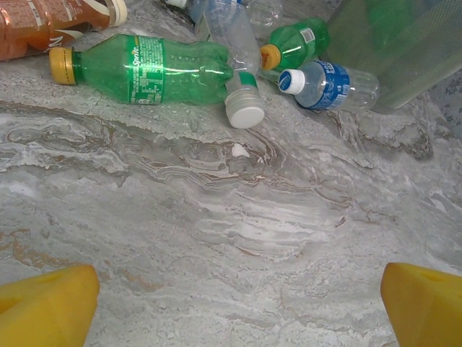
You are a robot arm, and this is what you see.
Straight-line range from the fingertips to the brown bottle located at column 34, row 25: 26 cm.
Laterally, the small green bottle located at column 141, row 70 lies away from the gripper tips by 8 cm left.
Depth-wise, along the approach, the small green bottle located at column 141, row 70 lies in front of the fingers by 19 cm.
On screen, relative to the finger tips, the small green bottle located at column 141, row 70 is higher.
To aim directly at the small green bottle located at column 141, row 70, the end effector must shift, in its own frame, up.
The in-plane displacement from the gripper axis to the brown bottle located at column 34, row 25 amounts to 16 cm left and 8 cm up.
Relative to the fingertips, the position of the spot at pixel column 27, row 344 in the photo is lower.
